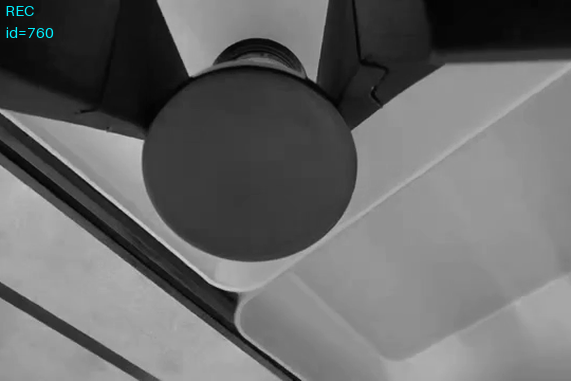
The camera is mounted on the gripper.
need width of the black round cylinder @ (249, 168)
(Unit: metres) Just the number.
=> 0.046
